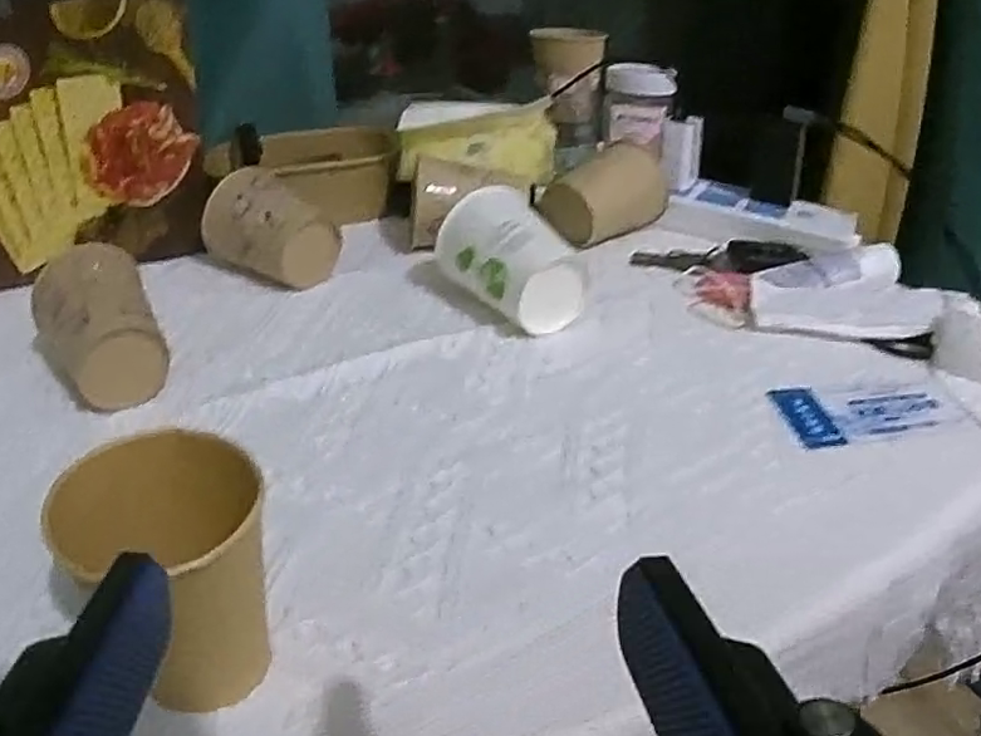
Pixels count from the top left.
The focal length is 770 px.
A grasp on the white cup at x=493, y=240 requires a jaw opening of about 6.0 centimeters.
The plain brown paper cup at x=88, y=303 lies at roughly 39.7 centimeters from the camera.
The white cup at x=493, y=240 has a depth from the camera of 45.9 centimeters.
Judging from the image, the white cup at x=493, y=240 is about 10.2 centimeters long.
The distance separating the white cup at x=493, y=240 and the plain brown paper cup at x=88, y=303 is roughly 23.8 centimeters.
